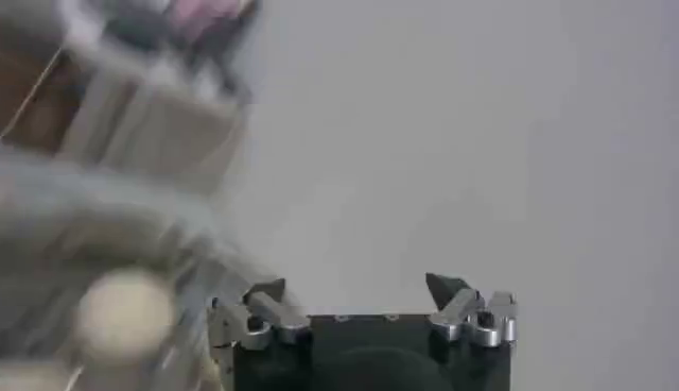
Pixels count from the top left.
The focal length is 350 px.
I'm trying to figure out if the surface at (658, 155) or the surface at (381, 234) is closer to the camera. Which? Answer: the surface at (658, 155)
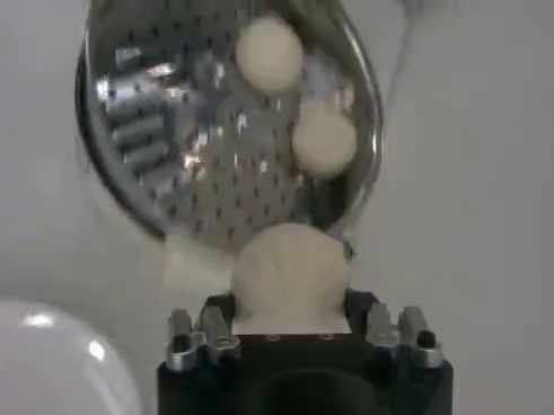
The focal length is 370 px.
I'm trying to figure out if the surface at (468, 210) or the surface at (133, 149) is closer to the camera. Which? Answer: the surface at (133, 149)
